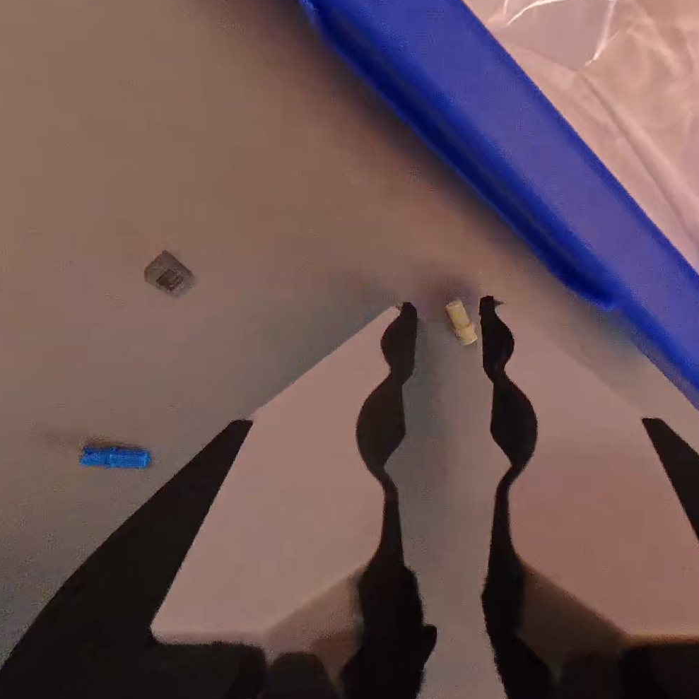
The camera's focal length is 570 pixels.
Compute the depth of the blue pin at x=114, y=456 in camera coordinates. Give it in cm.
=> 16.8
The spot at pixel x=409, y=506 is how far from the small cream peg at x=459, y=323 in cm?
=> 6.2
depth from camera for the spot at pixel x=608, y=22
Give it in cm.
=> 10.9
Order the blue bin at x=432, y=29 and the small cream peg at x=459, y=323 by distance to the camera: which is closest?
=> blue bin
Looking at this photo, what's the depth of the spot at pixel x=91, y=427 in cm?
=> 17.2
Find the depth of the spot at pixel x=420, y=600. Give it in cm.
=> 18.7
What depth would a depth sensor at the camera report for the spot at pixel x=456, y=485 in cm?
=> 17.5
